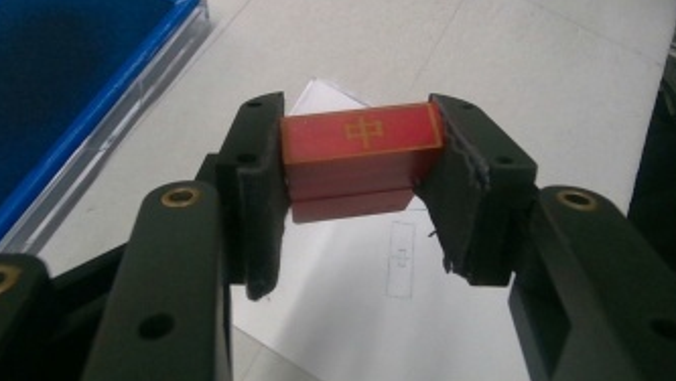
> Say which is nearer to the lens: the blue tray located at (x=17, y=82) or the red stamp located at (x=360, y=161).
red stamp
